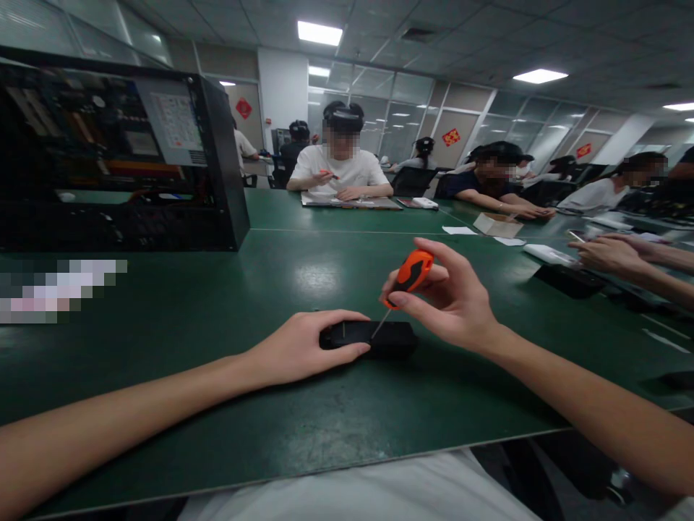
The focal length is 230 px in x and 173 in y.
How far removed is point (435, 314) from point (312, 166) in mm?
1233

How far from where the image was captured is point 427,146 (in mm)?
2323

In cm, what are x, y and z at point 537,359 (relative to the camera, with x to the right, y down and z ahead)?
(18.1, 12.6, 21.4)

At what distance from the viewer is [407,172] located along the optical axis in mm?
2588

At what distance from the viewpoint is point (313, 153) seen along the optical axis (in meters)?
1.148

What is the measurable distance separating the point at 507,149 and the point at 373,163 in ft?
2.417

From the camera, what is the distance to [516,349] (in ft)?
0.719

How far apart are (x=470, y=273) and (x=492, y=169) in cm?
148.0

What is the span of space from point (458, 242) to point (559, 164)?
336.6 centimetres

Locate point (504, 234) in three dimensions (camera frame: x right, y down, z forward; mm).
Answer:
(542, -119, 781)

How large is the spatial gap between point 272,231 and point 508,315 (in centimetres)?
57.7

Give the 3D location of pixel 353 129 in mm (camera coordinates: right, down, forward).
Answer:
(27, -770, 1001)

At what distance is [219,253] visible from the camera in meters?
0.505

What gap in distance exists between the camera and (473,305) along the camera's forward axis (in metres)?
0.190

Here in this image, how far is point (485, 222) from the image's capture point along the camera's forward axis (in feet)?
2.606

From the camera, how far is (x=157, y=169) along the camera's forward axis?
49.5cm

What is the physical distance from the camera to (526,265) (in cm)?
60.4

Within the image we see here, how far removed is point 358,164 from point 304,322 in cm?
123.2
